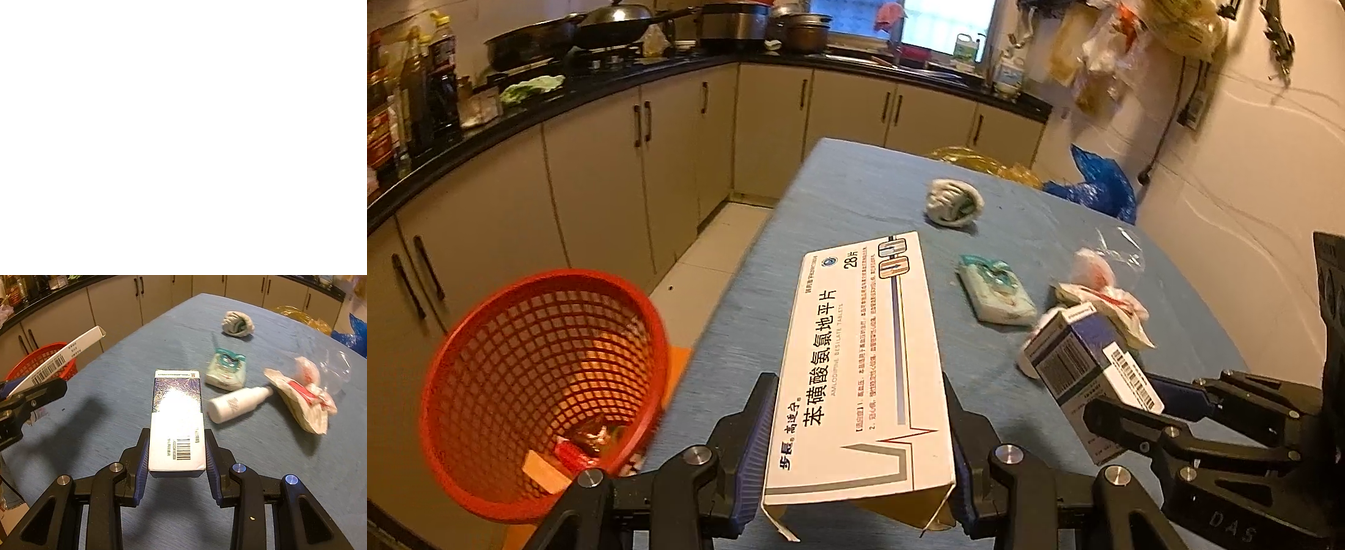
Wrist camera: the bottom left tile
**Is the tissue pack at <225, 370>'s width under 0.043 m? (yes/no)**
No.

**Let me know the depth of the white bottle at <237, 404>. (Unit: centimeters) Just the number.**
19.8

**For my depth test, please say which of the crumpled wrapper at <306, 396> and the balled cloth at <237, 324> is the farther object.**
balled cloth

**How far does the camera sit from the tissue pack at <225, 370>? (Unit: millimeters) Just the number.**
249

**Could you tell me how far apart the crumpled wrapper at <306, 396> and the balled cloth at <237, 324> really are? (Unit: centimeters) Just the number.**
20.6

